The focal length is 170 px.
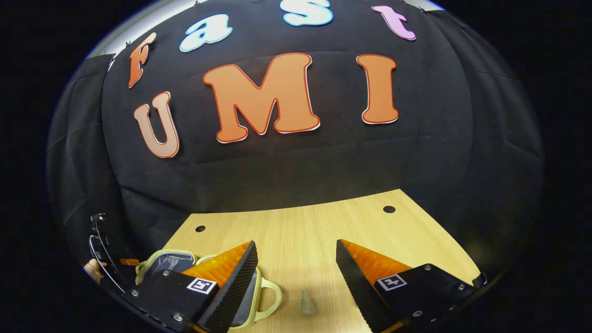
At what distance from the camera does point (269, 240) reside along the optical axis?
55.4 centimetres

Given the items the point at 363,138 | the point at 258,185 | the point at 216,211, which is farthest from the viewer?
the point at 216,211

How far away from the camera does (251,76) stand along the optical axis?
17.56 inches

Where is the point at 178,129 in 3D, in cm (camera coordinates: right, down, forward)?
(-44.1, -16.0, 51.6)

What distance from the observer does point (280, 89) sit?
18.66 inches

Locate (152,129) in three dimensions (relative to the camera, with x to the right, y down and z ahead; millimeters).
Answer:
(-596, -181, 497)

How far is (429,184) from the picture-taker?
713mm

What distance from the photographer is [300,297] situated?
0.309m

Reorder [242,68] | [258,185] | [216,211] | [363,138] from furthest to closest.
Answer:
[216,211]
[258,185]
[363,138]
[242,68]

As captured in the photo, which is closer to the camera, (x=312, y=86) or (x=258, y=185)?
(x=312, y=86)

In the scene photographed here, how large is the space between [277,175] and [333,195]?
265 mm

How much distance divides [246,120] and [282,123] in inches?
4.66

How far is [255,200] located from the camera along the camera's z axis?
2.322ft

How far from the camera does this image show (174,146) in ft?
1.779

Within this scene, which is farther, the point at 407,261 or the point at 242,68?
the point at 242,68

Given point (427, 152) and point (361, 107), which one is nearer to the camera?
point (361, 107)

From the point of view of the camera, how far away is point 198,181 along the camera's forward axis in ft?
2.103

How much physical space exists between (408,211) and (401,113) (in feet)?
1.462

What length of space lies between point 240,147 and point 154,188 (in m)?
0.563

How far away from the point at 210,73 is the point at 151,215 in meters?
0.830

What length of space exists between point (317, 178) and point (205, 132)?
46.8 cm

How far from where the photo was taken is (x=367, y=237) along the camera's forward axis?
0.491m

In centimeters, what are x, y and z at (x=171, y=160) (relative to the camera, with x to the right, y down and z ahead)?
(-52.5, -3.0, 57.6)
